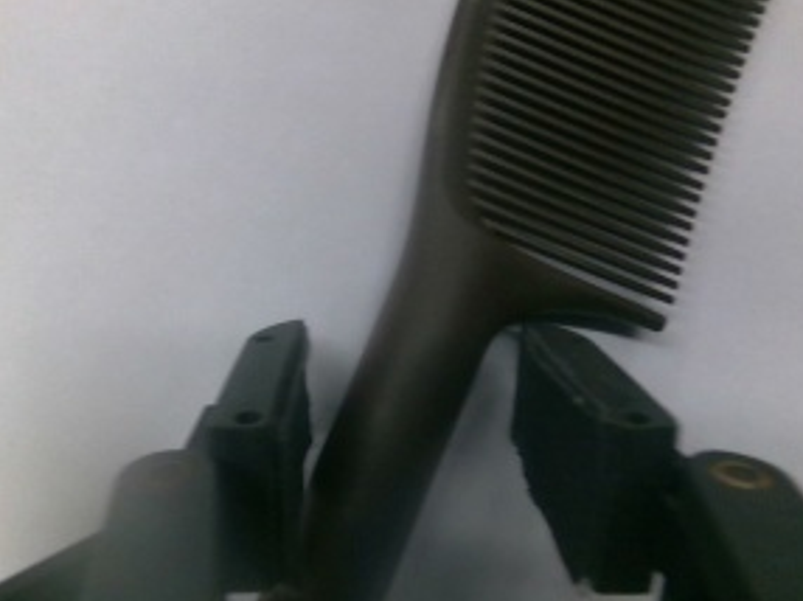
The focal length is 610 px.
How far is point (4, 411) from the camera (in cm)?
11.4
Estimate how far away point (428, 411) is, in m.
0.098
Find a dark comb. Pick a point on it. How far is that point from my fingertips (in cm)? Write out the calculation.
Where the fingertips would meet: at (406, 366), depth: about 11.2 cm
Dark comb: at (610, 71), depth: about 10.4 cm
Forward = object depth - fingertip depth = 10.4 - 11.2 = -0.8 cm
Right of the fingertips: about 3.4 cm
Down from the fingertips: about -5.1 cm
Distance = sqrt(forward^2 + right^2 + down^2) = sqrt((-0.8)^2 + 3.4^2 + (-5.1)^2) = 6.2 cm
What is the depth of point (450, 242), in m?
0.100
